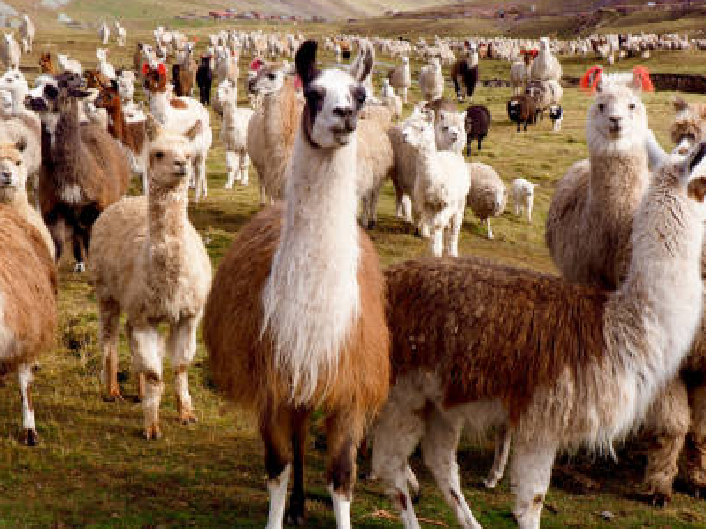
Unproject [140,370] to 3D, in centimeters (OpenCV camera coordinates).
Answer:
(-147, 73, 518)

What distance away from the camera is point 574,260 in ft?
19.4

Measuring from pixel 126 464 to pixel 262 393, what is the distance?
1714 mm

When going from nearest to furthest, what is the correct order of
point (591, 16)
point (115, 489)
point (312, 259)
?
point (312, 259), point (115, 489), point (591, 16)

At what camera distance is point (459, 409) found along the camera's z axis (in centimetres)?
394

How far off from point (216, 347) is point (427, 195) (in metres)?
5.95

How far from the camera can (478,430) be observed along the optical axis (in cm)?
403

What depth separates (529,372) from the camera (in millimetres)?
3733

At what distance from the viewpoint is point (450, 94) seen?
27.7 m

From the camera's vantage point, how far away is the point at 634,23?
55.6 meters

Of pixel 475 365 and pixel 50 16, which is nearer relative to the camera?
pixel 475 365

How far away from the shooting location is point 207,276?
17.5 ft

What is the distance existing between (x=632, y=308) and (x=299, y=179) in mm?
1717

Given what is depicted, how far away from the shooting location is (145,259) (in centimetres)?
511

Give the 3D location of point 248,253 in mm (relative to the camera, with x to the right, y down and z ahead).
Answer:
(-546, -55, 3967)

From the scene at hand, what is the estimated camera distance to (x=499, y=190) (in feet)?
36.7

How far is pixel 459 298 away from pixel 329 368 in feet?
2.99

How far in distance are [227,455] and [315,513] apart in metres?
0.97

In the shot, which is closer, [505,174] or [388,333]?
[388,333]

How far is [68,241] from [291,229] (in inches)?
255

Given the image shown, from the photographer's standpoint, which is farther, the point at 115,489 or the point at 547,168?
the point at 547,168

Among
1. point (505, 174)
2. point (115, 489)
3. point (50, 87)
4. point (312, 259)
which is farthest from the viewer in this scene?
point (505, 174)

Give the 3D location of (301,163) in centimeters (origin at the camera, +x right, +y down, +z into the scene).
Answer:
(-23, -44, 334)
